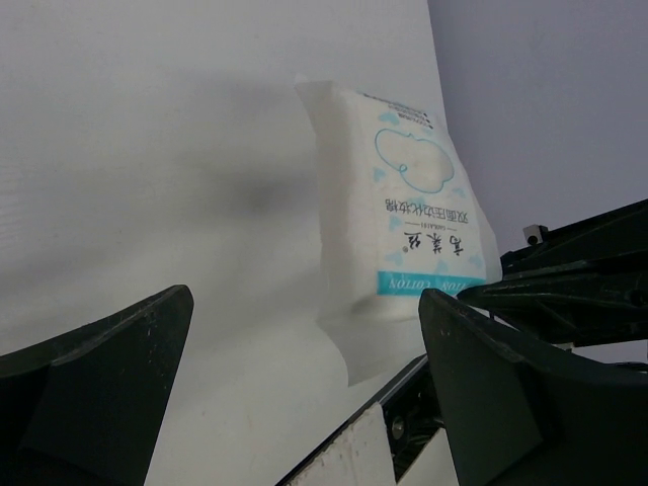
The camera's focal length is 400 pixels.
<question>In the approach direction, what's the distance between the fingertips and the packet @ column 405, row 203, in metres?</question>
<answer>0.052 metres</answer>
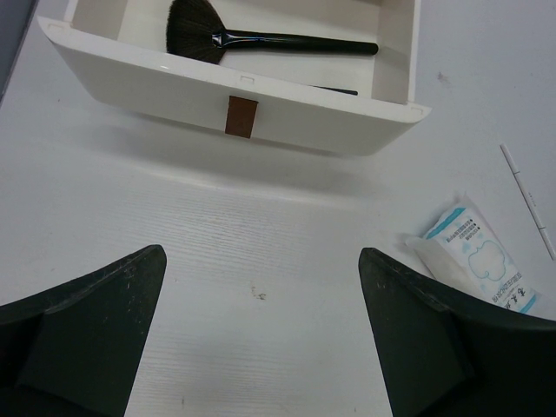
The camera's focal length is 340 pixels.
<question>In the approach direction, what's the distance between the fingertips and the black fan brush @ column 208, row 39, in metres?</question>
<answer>0.210 metres</answer>
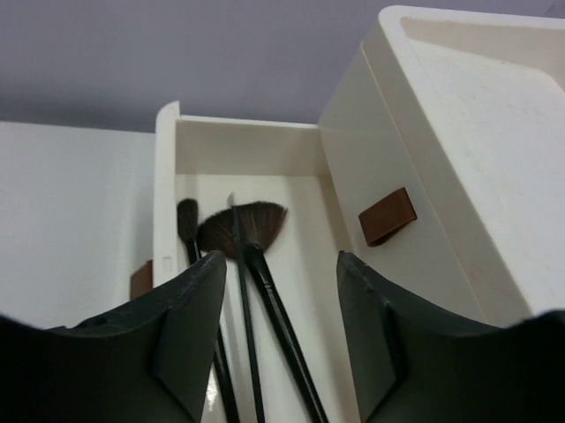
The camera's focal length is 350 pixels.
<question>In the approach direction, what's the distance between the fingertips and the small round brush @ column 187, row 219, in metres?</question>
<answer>0.092 metres</answer>
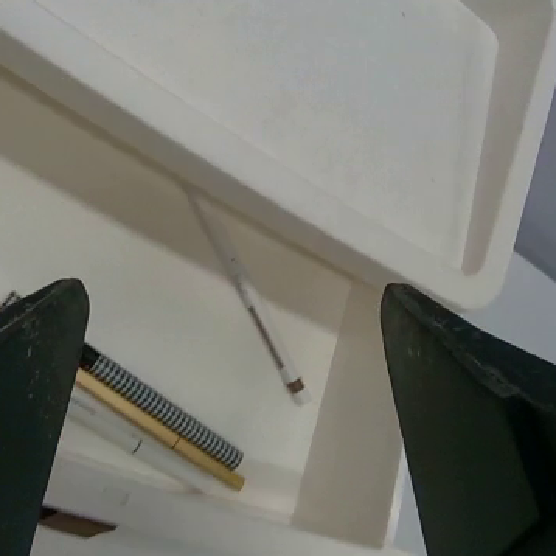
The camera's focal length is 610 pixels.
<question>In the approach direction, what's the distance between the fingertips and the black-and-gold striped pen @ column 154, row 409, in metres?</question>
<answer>0.025 metres</answer>
